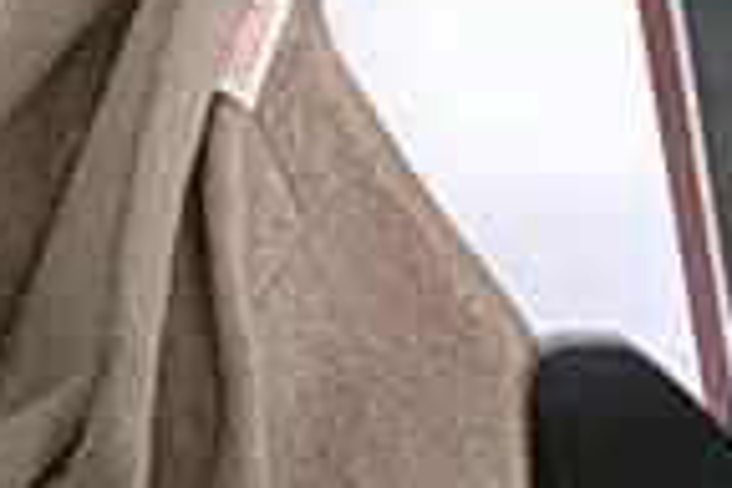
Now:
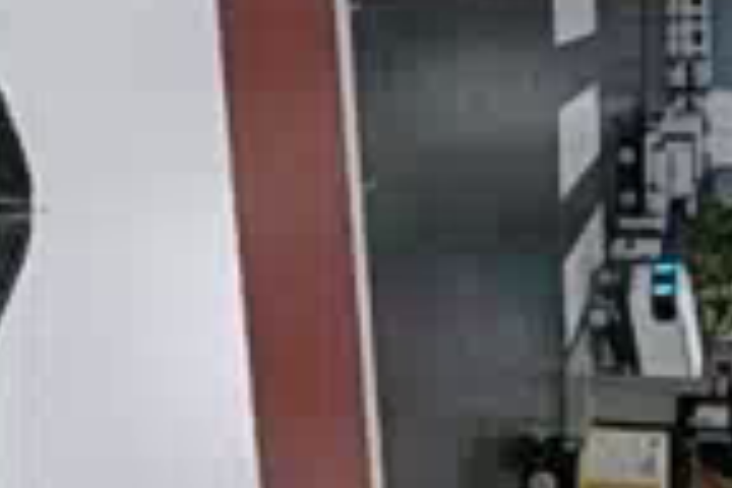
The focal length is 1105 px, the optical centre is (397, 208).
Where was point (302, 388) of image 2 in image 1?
hidden
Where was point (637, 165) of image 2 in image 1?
out of view
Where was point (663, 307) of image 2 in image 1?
out of view
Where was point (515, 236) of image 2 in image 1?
out of view
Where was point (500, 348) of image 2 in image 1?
out of view
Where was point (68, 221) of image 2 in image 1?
out of view
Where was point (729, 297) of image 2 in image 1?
out of view
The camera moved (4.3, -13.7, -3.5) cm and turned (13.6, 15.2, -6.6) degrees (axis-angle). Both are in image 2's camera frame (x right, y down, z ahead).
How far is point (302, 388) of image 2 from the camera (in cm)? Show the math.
Same point in image 1: hidden, so can't triangulate
Estimated depth ~ 296.2 cm
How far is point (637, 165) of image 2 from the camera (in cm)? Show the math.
Same point in image 1: out of view, so can't triangulate
Estimated depth ~ 958.8 cm
